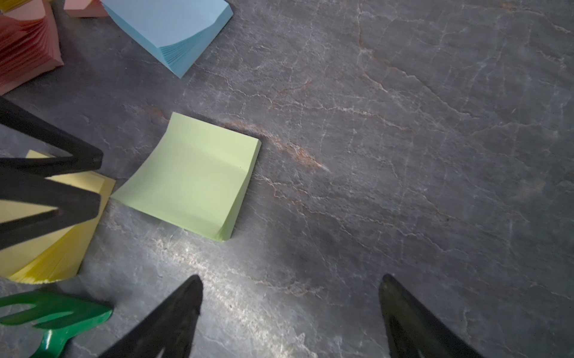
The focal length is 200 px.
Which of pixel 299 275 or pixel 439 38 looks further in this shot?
pixel 439 38

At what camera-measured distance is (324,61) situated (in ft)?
0.569

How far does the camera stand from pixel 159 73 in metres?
0.186

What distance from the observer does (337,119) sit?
0.164 m

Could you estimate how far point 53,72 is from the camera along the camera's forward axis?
7.74 inches

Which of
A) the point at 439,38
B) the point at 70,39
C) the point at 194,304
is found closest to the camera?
the point at 194,304

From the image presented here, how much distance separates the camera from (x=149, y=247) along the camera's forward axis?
0.159 m

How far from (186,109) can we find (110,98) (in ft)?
0.249

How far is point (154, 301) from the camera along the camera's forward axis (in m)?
0.151

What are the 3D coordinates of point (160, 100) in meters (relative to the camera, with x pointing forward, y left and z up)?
(0.181, 0.115, 0.061)

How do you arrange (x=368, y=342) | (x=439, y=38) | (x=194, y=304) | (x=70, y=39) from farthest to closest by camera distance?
(x=70, y=39) → (x=439, y=38) → (x=368, y=342) → (x=194, y=304)

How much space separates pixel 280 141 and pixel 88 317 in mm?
180

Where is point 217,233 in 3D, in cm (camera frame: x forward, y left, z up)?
(15.0, 5.3, -4.2)

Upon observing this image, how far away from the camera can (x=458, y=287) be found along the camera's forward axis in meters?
0.136

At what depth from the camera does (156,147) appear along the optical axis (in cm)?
17.3

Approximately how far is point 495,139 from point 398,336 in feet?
0.514

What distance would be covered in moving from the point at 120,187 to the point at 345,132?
19.2 cm

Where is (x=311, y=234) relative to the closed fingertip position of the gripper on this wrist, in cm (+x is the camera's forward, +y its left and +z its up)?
(5.5, -1.6, 0.8)

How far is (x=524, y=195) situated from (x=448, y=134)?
0.208 feet

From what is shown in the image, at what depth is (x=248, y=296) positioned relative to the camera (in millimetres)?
146

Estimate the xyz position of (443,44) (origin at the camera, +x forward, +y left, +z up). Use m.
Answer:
(0.167, -0.129, 0.101)

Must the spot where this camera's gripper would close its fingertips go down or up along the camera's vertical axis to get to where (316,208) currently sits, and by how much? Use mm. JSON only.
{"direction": "up", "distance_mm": 26}

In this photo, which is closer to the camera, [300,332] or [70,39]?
[300,332]

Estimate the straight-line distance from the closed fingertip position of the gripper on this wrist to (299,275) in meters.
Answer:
0.054

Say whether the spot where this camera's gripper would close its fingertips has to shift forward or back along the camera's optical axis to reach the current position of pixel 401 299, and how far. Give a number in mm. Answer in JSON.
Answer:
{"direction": "back", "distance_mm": 17}

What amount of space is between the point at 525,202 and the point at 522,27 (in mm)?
135

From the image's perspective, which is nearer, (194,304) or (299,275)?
(194,304)
